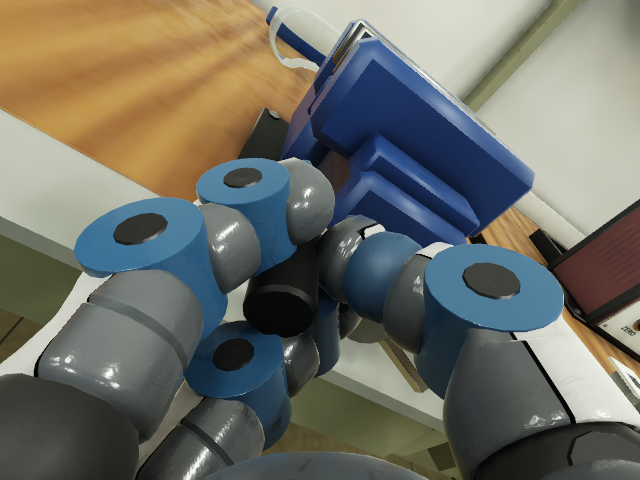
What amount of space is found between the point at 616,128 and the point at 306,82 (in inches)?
28.87

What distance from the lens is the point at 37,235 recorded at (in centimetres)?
16.2

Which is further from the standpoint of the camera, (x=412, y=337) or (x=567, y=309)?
(x=567, y=309)

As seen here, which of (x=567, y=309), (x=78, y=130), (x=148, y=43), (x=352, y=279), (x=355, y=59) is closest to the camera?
(x=352, y=279)

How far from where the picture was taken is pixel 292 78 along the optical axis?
1.647 feet

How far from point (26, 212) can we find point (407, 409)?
0.223 meters

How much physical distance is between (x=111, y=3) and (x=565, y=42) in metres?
0.798

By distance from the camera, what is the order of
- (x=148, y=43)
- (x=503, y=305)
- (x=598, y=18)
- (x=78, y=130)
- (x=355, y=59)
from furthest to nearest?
(x=598, y=18) → (x=148, y=43) → (x=78, y=130) → (x=355, y=59) → (x=503, y=305)

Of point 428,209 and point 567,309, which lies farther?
point 567,309

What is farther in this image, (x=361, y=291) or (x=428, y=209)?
(x=428, y=209)

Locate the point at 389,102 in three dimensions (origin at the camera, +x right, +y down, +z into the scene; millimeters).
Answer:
(29, -58, 161)

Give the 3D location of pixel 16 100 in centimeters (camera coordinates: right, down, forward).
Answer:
(-14.0, -6.5, 17.5)

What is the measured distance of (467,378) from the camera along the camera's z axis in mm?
64

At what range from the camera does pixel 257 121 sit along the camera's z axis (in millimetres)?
316

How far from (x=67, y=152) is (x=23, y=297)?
0.455 feet

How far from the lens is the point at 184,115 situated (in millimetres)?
260

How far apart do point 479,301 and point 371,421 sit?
0.297m

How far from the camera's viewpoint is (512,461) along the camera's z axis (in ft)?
0.174

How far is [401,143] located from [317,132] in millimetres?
38

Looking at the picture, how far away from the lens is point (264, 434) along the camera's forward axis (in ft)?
0.292

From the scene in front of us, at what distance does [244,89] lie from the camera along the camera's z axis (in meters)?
0.365

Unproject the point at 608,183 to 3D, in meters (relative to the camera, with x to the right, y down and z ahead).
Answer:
(0.691, -0.135, 0.908)

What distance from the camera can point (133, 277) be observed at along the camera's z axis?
6.1cm
